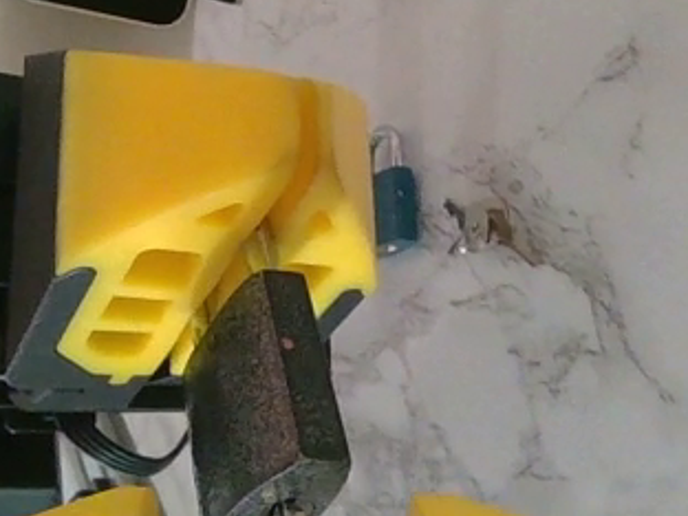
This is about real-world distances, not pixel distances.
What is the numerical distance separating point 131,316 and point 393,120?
0.177 metres

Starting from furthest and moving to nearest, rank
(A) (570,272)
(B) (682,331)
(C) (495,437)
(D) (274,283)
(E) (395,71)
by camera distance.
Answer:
(E) (395,71), (C) (495,437), (A) (570,272), (B) (682,331), (D) (274,283)

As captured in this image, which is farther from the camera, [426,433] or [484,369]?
[426,433]

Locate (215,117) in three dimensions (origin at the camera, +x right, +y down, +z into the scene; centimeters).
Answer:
(-1.8, -1.9, 11.8)

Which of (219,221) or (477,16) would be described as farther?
(477,16)

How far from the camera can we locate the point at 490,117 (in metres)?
0.251

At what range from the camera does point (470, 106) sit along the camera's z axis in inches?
10.16

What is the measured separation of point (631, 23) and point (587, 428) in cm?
9.6

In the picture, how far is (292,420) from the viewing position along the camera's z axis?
0.346ft

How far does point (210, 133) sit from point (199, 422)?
41mm

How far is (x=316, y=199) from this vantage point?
0.398 ft

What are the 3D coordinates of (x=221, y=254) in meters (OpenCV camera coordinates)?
(-0.018, -0.001, 0.125)

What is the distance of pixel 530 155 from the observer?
23.5cm

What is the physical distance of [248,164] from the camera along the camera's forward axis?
116 millimetres

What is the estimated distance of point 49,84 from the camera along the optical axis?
135 mm

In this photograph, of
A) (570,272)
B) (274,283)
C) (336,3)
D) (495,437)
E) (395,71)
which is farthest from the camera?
(336,3)

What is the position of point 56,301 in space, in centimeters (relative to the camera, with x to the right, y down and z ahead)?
(-4.3, 0.6, 12.7)

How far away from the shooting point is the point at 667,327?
194mm

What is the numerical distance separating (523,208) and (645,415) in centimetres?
6.4

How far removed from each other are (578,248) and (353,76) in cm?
13.3

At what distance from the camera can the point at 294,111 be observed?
0.117 meters

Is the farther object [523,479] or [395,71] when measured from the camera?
[395,71]
